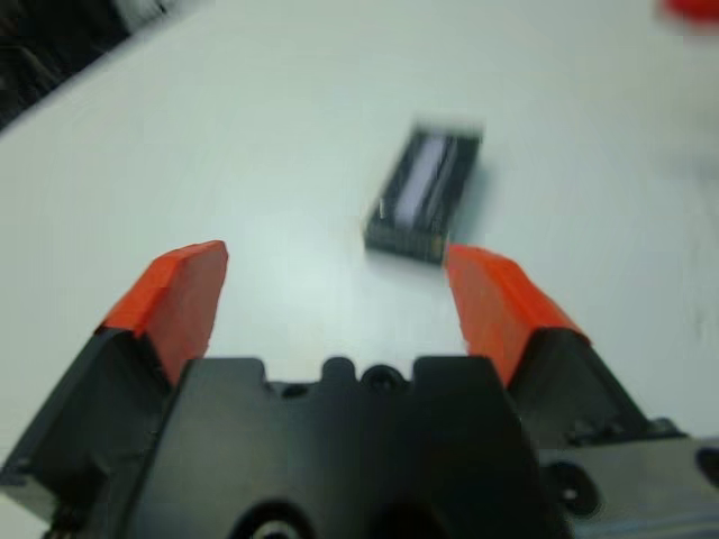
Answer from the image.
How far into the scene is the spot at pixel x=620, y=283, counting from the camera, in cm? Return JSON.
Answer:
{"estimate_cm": 19.8}
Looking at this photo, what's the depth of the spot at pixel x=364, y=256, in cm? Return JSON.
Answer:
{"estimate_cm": 22.9}
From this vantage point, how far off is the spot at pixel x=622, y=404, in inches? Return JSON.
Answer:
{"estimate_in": 2.3}
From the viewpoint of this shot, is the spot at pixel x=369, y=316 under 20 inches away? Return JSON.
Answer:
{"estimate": true}
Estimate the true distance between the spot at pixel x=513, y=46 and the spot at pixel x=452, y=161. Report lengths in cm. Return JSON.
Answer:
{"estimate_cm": 22.6}
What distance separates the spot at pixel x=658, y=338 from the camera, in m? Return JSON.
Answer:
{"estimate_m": 0.179}
